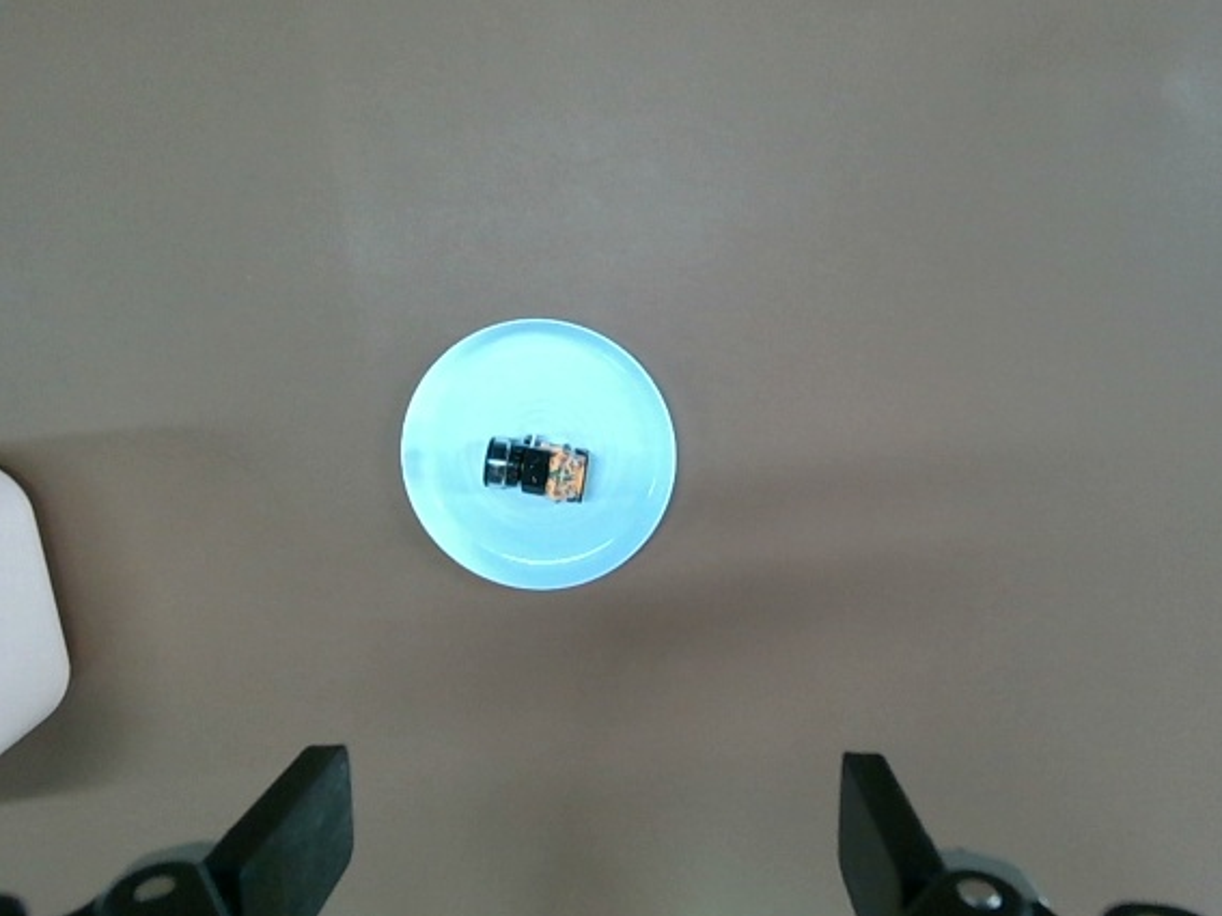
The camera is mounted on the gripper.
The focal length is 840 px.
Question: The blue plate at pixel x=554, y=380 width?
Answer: 18.4 centimetres

